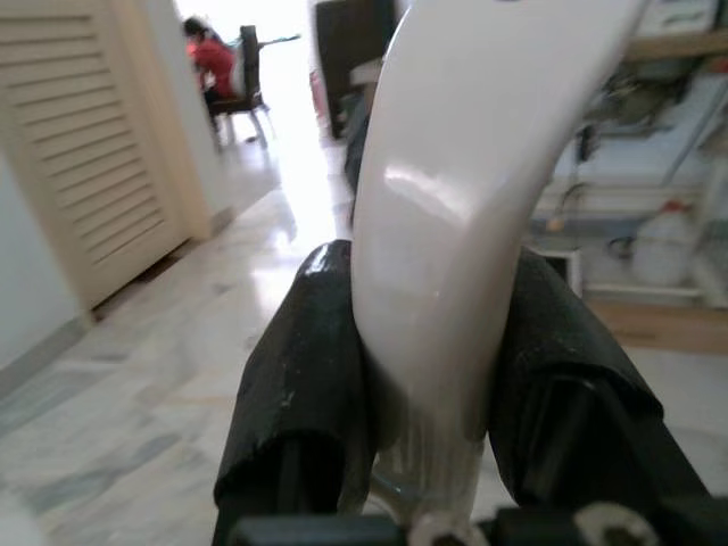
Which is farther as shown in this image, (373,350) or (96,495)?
(96,495)

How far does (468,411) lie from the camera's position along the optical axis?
0.211 ft

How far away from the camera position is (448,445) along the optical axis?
6.6 centimetres

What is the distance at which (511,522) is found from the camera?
0.221 feet

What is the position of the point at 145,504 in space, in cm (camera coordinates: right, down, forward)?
(-41.4, 44.3, 86.3)

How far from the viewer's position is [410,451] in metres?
0.068

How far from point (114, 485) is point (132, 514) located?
9.0 cm

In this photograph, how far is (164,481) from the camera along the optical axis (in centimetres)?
89.7

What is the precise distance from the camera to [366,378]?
0.213 feet

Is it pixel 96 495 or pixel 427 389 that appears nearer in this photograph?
pixel 427 389

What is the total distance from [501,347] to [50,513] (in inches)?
43.91

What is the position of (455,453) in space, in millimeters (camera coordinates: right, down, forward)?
(13, 27, 67)

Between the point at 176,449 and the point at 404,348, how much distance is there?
3.435ft

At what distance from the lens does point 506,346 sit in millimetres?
62

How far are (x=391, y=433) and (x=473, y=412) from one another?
0.040 feet

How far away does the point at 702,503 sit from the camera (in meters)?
0.067

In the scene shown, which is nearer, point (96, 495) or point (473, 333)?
point (473, 333)

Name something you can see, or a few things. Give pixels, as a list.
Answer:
- dustpan handle (455, 228)
